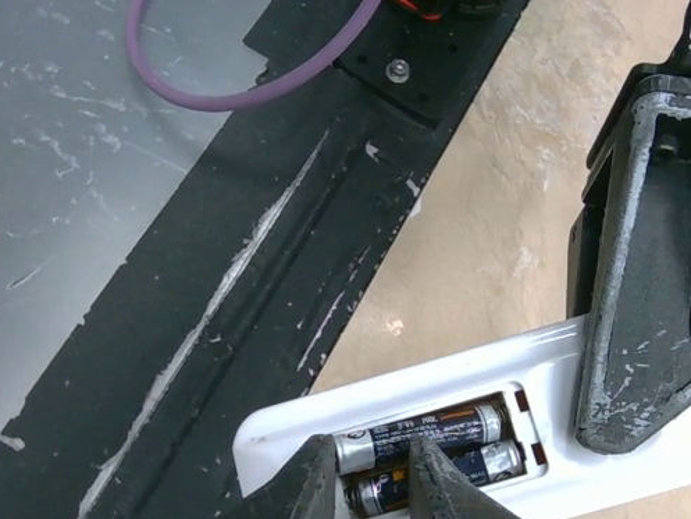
Hey, is the battery at pixel [466, 425] within 5.8 cm of your fingertips right now? Write 1 for yes and 0 for no. 1
